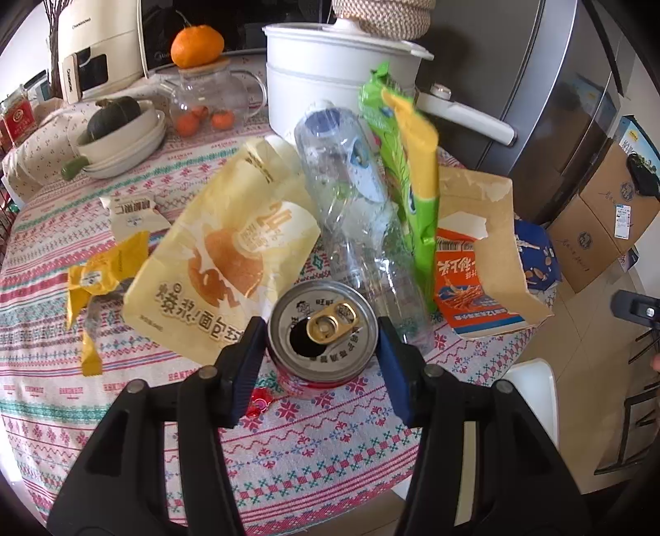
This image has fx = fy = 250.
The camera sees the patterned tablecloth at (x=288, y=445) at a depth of 144 millimeters.
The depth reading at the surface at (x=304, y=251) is 170 millimeters.
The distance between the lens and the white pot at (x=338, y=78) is 233 millimeters.
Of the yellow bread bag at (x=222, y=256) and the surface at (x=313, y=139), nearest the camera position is the yellow bread bag at (x=222, y=256).
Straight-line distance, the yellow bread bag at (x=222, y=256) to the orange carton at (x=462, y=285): 208 millimeters.
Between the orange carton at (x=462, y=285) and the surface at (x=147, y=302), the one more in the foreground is the surface at (x=147, y=302).
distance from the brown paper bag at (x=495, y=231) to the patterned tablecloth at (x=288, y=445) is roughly 283 millimeters
